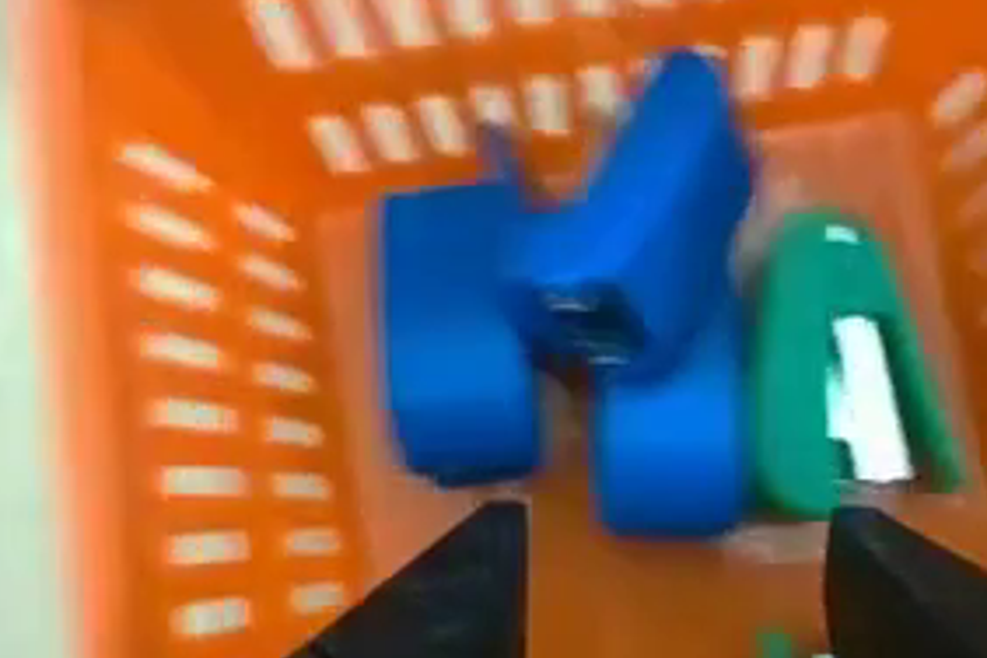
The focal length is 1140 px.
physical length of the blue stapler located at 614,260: 3.6cm
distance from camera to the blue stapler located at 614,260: 12.2cm
